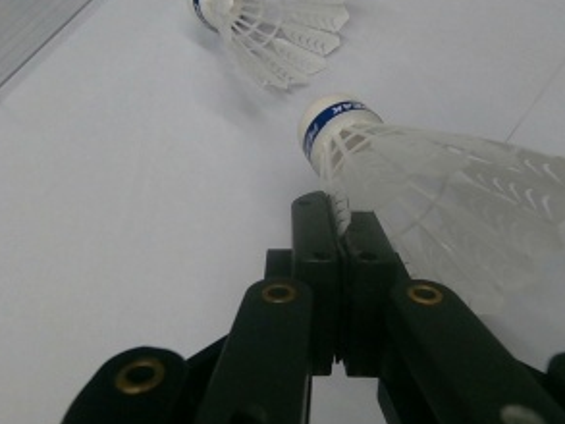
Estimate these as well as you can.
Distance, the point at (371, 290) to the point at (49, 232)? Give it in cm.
Roughly 17.4 centimeters

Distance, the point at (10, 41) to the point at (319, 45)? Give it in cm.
Roughly 20.2 centimeters

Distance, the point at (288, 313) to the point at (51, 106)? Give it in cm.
Roughly 22.2 centimeters

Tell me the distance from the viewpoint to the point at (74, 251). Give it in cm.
Roughly 18.9 centimeters

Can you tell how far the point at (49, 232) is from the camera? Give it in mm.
Roughly 198 millimeters

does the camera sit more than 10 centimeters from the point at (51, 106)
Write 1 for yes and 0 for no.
1

